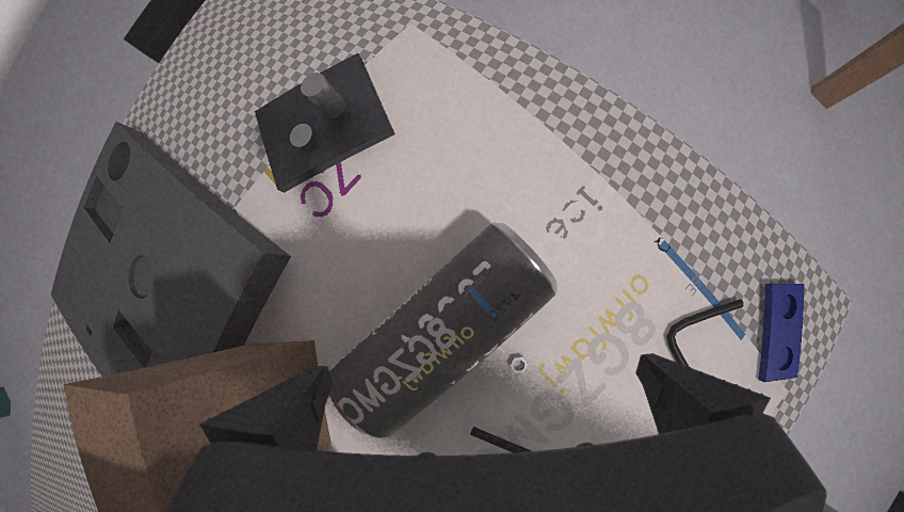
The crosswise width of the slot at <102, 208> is 3 centimeters.
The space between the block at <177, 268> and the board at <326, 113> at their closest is 3 centimeters.
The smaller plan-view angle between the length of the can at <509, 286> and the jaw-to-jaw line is 41°.
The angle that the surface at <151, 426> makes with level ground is 90°.
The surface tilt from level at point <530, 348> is 0°.
